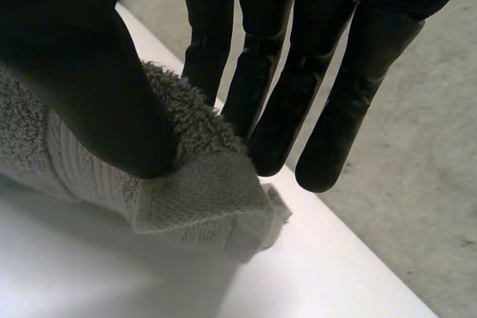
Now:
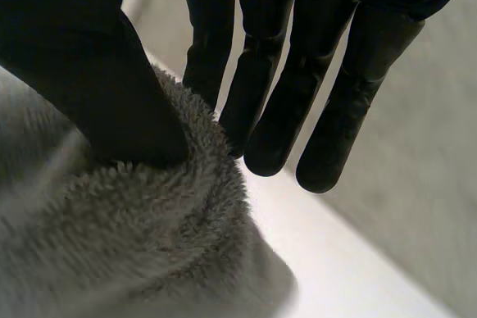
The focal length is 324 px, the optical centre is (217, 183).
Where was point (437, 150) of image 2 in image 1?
[412, 131]
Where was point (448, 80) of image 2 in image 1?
[429, 56]
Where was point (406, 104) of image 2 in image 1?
[384, 82]
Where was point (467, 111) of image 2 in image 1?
[446, 89]
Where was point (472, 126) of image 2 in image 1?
[450, 106]
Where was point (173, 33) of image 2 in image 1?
[165, 9]
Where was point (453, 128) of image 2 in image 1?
[431, 108]
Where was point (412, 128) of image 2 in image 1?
[389, 107]
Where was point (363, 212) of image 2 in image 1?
[334, 196]
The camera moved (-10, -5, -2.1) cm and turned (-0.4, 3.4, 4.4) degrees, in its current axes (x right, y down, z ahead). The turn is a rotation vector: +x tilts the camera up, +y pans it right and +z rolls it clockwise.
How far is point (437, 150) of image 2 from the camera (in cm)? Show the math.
Match in image 1: (412, 131)
Lens distortion: small
With the camera's turn undone = (412, 131) rotated by (0.4, -3.4, -4.4) degrees = (382, 117)
Disparity in x = 382 - 437 = -55 px
Pixels from centre = 382 - 217 = 165 px
Depth = (focal length * move right - pixels from centre * move ahead) / disparity = (324 * (-10) - 165 * (-2.1)) / (-55) = (-3240 - (-346.5)) / (-55) = -2893.5 / (-55) = 52.6 cm
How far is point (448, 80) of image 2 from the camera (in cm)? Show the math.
Match in image 1: (429, 56)
Lens distortion: small
With the camera's turn undone = (429, 56) rotated by (0.4, -3.4, -4.4) degrees = (393, 43)
Disparity in x = 393 - 448 = -55 px
Pixels from centre = 393 - 217 = 176 px
Depth = (focal length * move right - pixels from centre * move ahead) / disparity = (324 * (-10) - 176 * (-2.1)) / (-55) = (-3240 - (-369.6)) / (-55) = -2870.4 / (-55) = 52.2 cm
